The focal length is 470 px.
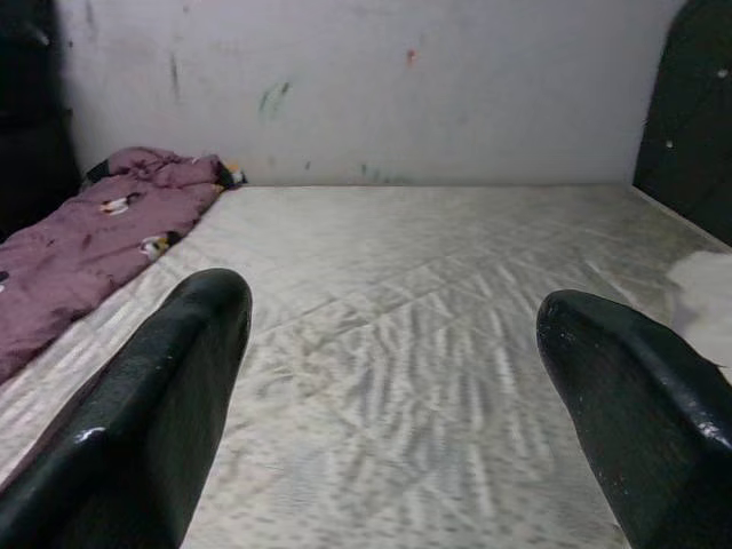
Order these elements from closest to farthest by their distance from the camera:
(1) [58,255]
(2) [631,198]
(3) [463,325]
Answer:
(3) [463,325], (1) [58,255], (2) [631,198]

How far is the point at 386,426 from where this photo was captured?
1.975ft

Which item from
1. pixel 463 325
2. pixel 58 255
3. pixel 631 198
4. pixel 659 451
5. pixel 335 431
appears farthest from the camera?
pixel 631 198

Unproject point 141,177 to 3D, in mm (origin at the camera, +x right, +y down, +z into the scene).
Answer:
(-721, -302, 1469)

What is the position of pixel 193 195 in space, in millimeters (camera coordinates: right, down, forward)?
(-520, -232, 1380)

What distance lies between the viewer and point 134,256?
103.8cm

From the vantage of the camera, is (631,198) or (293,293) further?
(631,198)

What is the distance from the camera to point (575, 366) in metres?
0.087

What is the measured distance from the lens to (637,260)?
1.012 metres

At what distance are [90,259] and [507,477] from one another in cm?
94.6

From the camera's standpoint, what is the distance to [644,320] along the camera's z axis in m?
0.079

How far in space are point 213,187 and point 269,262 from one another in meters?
0.541

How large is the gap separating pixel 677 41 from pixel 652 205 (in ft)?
1.423

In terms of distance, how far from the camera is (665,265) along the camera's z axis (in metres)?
0.987

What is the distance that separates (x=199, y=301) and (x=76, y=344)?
0.840m

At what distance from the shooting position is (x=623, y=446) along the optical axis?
7.3cm

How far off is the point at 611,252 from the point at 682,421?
111.5 centimetres

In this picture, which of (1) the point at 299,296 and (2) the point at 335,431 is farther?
(1) the point at 299,296

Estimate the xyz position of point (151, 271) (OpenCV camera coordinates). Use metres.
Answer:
(-0.476, -0.003, 1.016)

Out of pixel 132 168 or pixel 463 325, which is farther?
pixel 132 168

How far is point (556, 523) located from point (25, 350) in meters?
0.797

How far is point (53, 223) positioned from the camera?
1.202 meters

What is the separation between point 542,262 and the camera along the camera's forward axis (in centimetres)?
101.7
